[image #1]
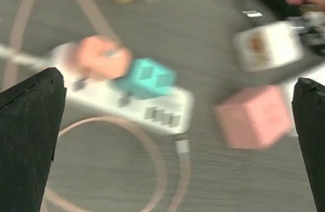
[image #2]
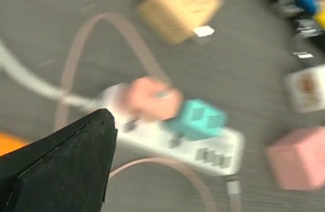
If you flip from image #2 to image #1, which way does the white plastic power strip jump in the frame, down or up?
up
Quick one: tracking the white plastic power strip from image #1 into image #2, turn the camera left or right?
right
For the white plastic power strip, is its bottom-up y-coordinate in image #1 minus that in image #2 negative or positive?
positive
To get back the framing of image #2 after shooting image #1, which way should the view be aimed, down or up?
up
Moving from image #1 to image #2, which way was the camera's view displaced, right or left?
left
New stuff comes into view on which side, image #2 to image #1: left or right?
right
